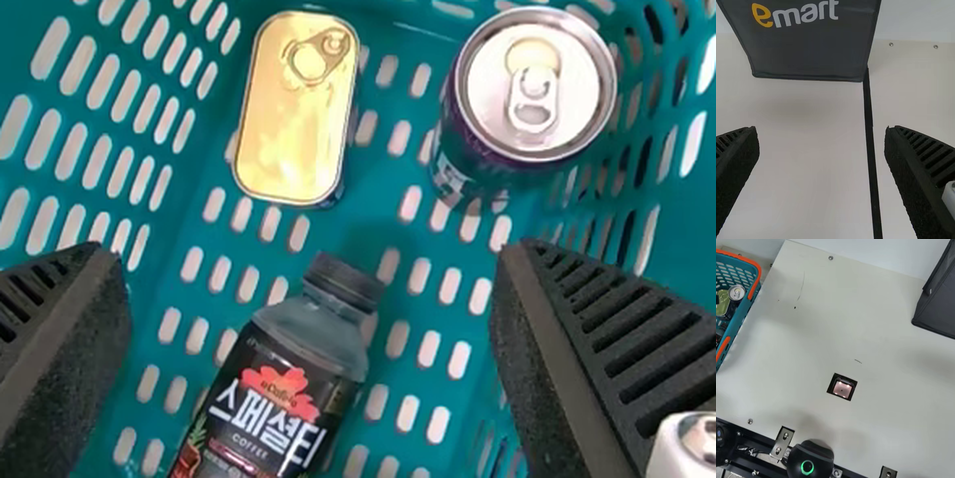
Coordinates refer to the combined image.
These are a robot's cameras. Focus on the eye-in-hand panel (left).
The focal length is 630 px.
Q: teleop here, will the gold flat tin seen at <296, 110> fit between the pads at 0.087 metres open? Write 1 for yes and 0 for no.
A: 1
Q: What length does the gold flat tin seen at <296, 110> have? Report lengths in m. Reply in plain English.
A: At its longest, the gold flat tin seen at <296, 110> measures roughly 0.102 metres.
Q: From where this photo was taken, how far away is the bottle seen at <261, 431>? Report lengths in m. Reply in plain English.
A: The estimated depth of the bottle seen at <261, 431> from the camera is 0.286 metres.
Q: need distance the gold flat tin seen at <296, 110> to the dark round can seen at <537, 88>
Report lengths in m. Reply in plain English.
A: A string stretched from the gold flat tin seen at <296, 110> to the dark round can seen at <537, 88> would measure 0.144 metres.
